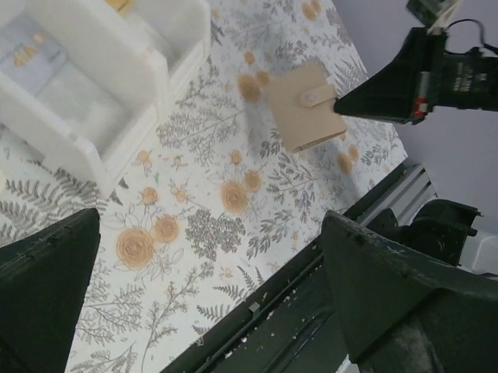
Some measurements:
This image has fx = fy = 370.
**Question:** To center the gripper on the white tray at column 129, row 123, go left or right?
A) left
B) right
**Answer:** A)

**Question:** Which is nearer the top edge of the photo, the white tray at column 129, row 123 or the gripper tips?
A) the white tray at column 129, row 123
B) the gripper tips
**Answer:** A)

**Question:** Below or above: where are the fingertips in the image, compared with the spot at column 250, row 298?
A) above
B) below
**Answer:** A)

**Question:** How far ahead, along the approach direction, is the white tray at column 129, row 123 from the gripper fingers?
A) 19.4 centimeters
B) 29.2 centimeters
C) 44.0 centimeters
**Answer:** A)

